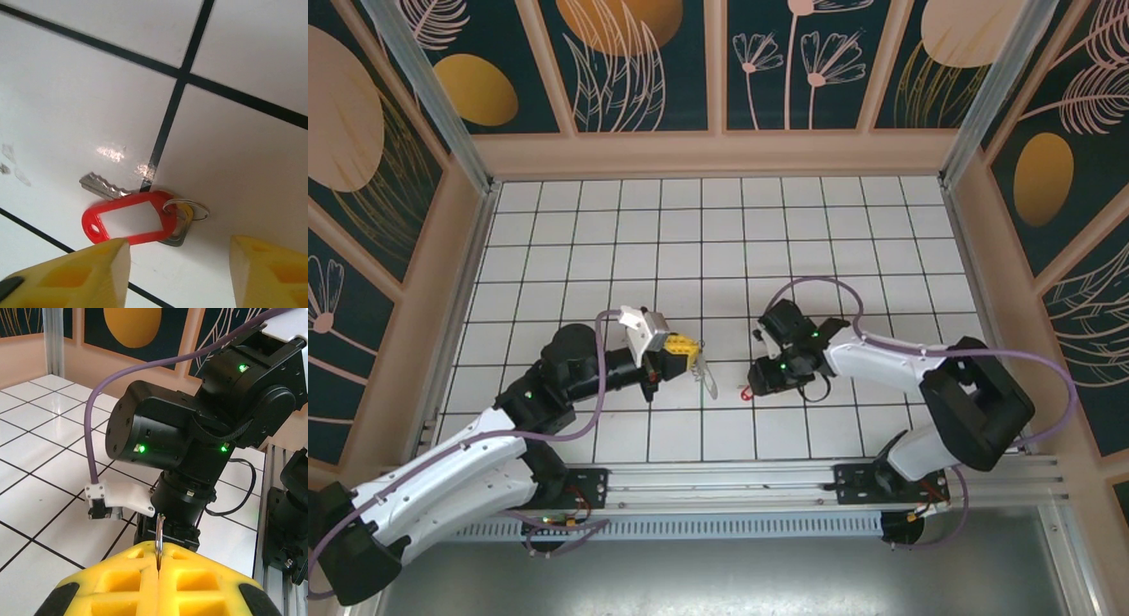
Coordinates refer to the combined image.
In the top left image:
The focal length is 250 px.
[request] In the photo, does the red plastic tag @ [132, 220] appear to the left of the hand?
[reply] Yes.
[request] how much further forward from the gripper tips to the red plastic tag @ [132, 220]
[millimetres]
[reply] I'd say 19 millimetres.
